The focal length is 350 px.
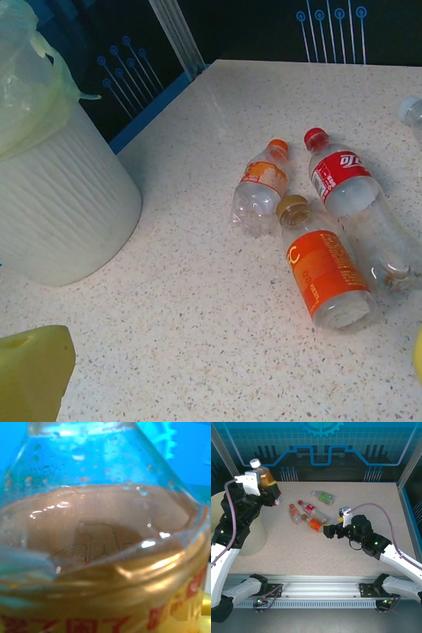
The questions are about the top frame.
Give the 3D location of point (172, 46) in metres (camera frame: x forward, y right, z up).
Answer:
(0.822, -0.089, 0.388)

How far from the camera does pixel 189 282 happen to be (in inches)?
16.92

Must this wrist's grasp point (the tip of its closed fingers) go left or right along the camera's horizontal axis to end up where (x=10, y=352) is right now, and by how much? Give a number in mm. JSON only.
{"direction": "left", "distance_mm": 52}

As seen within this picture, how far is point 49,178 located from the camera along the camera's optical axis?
41.1cm

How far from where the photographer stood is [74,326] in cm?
46.1

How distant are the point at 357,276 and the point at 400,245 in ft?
0.158

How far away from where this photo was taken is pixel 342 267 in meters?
0.298

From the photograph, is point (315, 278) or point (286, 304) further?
point (286, 304)

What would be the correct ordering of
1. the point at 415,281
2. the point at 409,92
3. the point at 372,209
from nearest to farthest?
the point at 415,281
the point at 372,209
the point at 409,92

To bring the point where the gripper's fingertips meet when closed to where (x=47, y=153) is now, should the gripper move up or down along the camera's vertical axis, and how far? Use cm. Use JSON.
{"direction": "up", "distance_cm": 10.0}

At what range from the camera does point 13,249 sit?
445mm

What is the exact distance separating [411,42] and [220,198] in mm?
377

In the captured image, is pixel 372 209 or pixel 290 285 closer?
pixel 372 209

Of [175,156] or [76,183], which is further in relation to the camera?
[175,156]

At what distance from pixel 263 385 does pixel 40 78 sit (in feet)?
1.249

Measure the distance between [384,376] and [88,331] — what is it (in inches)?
13.62

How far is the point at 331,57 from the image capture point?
61.1 cm

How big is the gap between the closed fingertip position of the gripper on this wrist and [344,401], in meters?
0.251

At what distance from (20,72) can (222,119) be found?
35.5cm

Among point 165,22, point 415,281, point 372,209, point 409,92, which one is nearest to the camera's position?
point 415,281

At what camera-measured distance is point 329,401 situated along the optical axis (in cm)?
28.6

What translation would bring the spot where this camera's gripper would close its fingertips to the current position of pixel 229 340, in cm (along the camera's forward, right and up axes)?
(26.7, 1.1, -10.1)

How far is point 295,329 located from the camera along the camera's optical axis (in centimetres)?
33.8

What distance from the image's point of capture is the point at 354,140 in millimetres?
469

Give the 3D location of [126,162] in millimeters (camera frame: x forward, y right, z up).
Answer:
(675, -162, 94)

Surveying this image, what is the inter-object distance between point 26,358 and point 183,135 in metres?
0.603

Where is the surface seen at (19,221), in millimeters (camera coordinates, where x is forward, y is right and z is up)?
(415, -222, -12)
